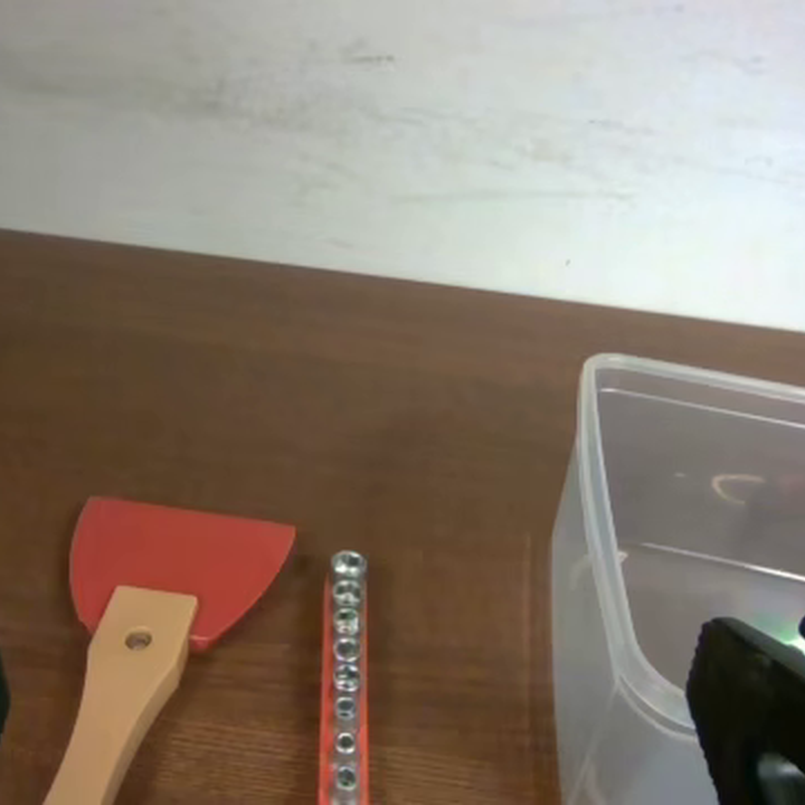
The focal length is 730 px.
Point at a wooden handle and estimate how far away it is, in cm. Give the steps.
Pixel: (139, 638)
Edge pixels: (84, 690), (157, 711)
Apparent size = √((157 − 84)² + (711 − 690)²) = 76 px
True size ≈ 2.6 cm
Distance from the camera = focal length × true size ÷ apparent size = 730 × 2.6 ÷ 76 = 25.0 cm
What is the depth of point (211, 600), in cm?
29.5
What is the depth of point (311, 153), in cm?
57.5
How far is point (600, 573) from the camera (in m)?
0.21
